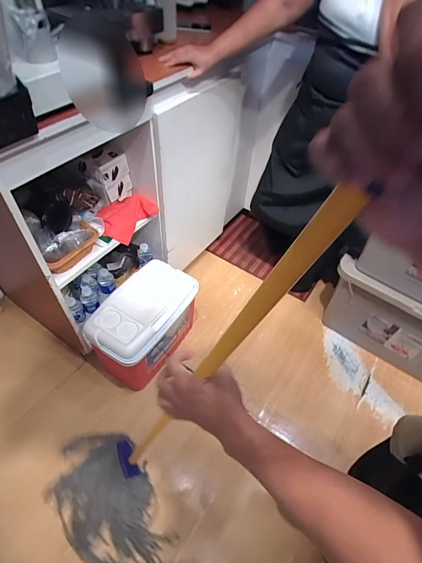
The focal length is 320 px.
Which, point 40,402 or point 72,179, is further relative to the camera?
point 40,402

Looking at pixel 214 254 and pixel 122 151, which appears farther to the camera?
pixel 214 254

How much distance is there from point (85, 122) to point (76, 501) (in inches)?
42.50

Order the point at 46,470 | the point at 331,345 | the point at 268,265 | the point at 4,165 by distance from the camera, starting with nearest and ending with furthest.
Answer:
the point at 4,165 < the point at 46,470 < the point at 331,345 < the point at 268,265

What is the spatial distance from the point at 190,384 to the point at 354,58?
1.07 meters

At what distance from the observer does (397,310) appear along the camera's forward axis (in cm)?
118.7

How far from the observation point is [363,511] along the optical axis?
267 mm

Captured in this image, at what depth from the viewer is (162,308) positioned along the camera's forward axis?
112.0 cm

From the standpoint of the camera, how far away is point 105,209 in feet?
3.64

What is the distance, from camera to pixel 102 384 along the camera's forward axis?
4.107ft

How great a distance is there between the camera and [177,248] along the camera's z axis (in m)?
1.73

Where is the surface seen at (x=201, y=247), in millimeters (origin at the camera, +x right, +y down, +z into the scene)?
(-52, -189, 1794)

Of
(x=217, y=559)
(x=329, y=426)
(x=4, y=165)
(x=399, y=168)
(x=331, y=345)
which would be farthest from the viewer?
(x=331, y=345)

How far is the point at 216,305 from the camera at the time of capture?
1.55 meters

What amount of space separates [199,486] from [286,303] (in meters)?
0.85

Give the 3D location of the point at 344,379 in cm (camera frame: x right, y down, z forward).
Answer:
(55.3, 40.3, 134.2)

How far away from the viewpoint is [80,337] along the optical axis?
113.3 centimetres

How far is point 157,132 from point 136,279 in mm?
497

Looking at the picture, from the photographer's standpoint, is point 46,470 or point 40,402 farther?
point 40,402

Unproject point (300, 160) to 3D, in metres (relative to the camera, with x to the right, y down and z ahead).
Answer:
(0.309, -0.418, 1.121)

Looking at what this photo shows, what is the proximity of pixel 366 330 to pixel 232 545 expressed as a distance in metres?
0.90

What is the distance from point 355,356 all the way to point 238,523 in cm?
78.8

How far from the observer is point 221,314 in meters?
1.51
